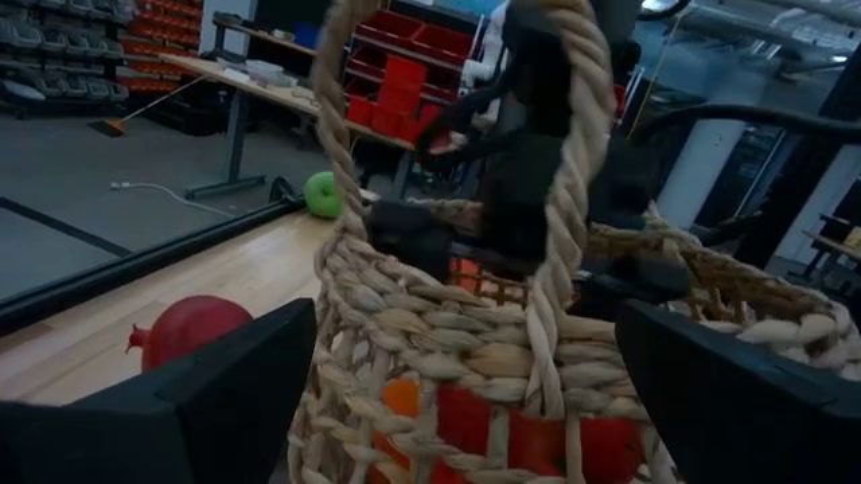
The basket at [410, 324] — how far ahead of the fingertips along the approach axis? Round it.
about 4 cm
Which way, and how far, should the hand shift sideways to be centered on the red fruit at [202, 316]? Round it.
left: 18 cm
Looking at the image, how far left or right of the fingertips is the basket at [410, 324]? Round it.
left: 2 cm
If the gripper moves 8 cm in the direction it points, is it still short of the red fruit at [202, 316], or not? (yes/no)
yes
